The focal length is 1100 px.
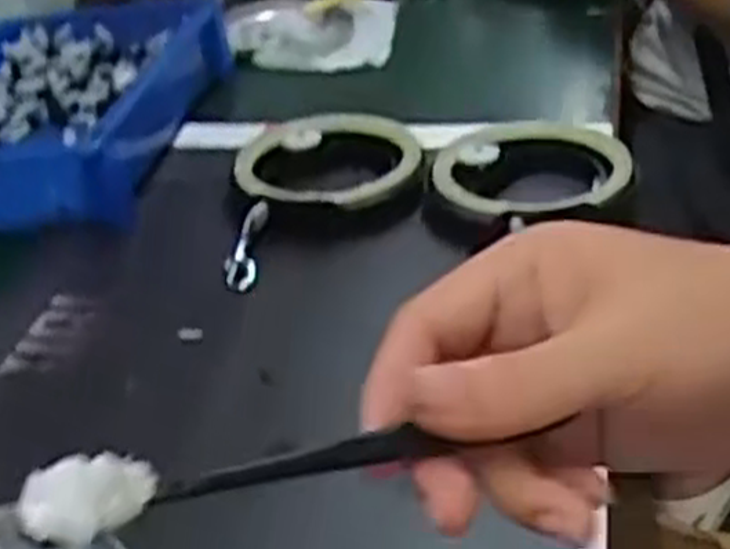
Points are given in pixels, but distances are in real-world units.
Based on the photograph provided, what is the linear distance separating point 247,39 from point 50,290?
1.236ft

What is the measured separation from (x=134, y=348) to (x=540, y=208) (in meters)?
0.26

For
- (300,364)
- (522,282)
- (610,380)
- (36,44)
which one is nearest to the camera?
(610,380)

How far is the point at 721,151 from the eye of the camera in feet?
3.36

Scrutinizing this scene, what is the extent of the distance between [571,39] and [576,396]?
893 millimetres

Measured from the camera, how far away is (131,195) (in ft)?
2.27

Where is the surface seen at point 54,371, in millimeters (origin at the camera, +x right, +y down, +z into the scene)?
(-167, 52, 591)

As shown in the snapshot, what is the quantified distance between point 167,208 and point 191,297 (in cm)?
8.7

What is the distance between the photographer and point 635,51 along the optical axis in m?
1.13

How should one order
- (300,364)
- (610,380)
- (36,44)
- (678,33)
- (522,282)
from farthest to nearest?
(678,33) → (36,44) → (300,364) → (522,282) → (610,380)

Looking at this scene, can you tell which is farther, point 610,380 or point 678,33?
point 678,33

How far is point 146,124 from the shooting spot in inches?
33.01

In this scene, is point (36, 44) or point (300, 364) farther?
point (36, 44)

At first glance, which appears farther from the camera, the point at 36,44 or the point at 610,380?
the point at 36,44

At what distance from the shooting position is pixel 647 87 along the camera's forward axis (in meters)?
1.12

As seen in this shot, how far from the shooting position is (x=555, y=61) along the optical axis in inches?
45.92

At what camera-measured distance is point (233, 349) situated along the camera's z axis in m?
0.61

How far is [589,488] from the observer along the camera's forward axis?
0.31 meters

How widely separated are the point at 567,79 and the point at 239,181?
57.4 centimetres

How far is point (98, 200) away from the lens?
2.277 feet

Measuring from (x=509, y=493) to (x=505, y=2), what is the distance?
880 millimetres

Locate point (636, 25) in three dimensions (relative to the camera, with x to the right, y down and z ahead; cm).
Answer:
(26.7, -24.4, 109.6)

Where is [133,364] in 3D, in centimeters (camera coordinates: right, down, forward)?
(-12.3, 4.8, 58.7)
